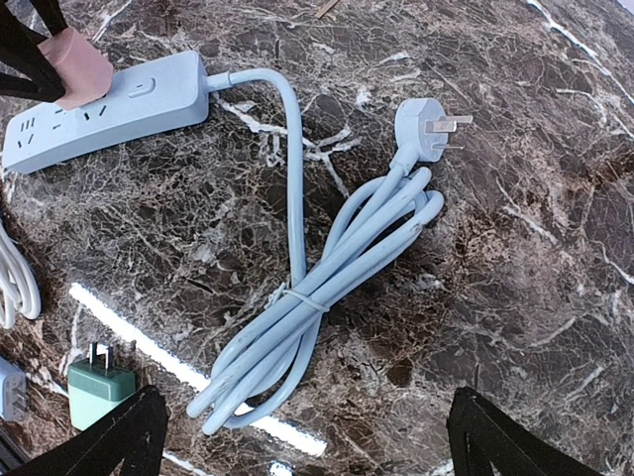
(1) What move, in centimetres along the camera axes (x right, y down, z forward), would bring the gripper's fingertips exactly to the power strip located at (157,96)?
Solution: -9.1, -13.7, 8.4
(2) How would the fingertips need to move, in centimetres along the camera axes x right, y down, z forward, to reach the pink plug? Give x, y, z.
Solution: -12.4, -14.5, 5.1
